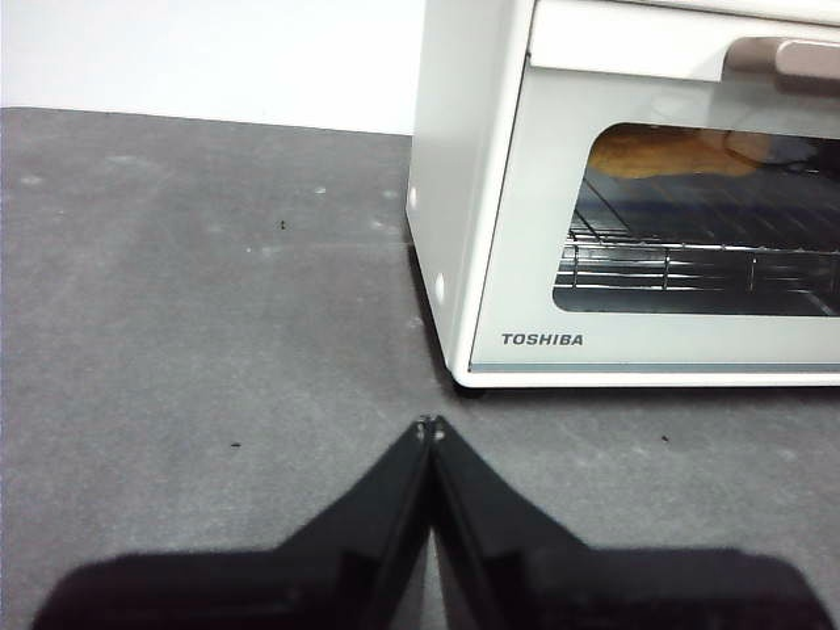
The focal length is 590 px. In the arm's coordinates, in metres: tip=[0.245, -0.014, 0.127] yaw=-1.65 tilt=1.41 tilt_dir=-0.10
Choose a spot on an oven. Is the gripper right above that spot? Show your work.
Oven: at (479, 197)
Where the gripper would land: below the image
Gap right in the image ~ 0.018 m
Gap up in the image ~ 0.140 m
Image right, in the arm's axes = (cos(yaw), sin(yaw)) = (cos(-1.65), sin(-1.65)) = (-0.079, -0.997)
Image up, in the arm's axes = (-sin(yaw), cos(yaw)) = (0.997, -0.079)
Move = gap right * image right + gap up * image up = 0.018 * (-0.079, -0.997) + 0.140 * (0.997, -0.079) = (0.138, -0.029) m
Target = tip + move = (0.245, -0.014) + (0.138, -0.029) = (0.383, -0.043) m
Length of the move = sqrt(0.138**2 + (-0.029)**2) = 0.141 m
Lined up (within 0.02 m)? 0.141 >= 0.02, so no
